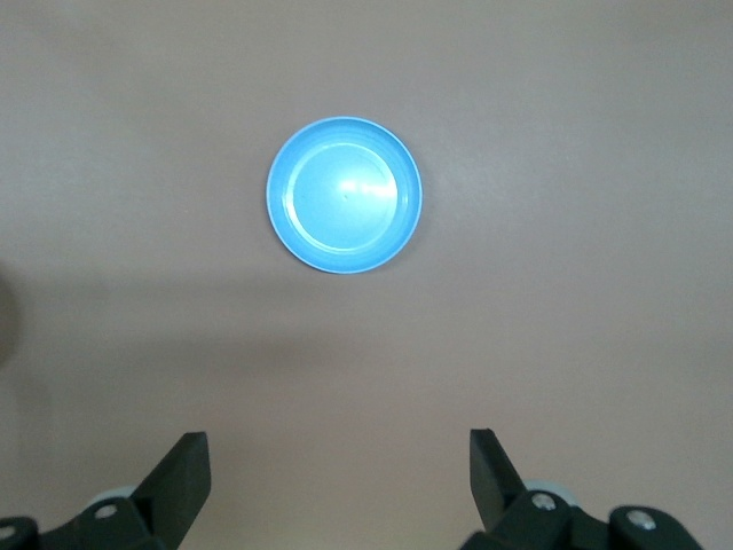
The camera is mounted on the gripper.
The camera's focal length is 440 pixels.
Operator: How wide must the gripper open to fit around the light-blue plate seen at 345,189, in centimetres?
Robot: about 19.7 cm
